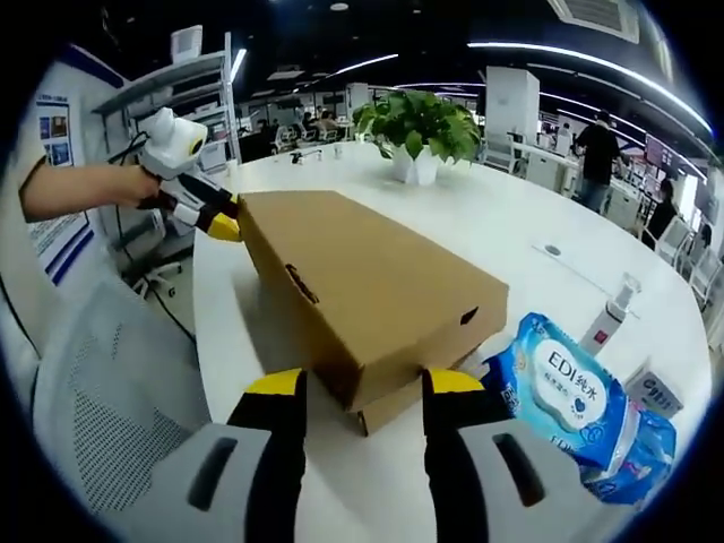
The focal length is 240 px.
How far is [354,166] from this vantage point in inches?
35.36

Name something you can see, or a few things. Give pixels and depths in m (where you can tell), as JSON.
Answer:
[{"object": "potted plant", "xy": [419, 123], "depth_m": 0.534}, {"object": "small spray bottle", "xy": [611, 311]}, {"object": "shoe box", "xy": [362, 293], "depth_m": 0.127}, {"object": "grey mesh chair", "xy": [103, 385]}]

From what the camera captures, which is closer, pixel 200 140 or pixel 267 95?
pixel 200 140

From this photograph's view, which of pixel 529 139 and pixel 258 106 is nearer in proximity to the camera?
pixel 529 139

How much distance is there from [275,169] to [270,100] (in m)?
6.089

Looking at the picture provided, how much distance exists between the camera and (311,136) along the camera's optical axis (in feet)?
17.195

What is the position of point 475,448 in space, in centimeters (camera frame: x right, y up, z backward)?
(3.2, -5.1, -4.7)

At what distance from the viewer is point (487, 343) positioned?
0.229m

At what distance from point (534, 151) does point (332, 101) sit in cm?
544.7

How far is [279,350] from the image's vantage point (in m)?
0.237

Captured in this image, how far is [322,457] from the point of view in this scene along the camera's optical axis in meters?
0.146

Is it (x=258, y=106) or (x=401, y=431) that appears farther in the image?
(x=258, y=106)

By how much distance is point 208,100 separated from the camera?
7.682 feet

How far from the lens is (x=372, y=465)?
140mm

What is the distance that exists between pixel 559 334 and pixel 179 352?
426 mm

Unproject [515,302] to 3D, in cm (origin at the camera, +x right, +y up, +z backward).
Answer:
(20.6, -4.8, -27.3)

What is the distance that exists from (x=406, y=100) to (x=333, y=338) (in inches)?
24.25

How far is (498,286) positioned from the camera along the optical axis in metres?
0.155
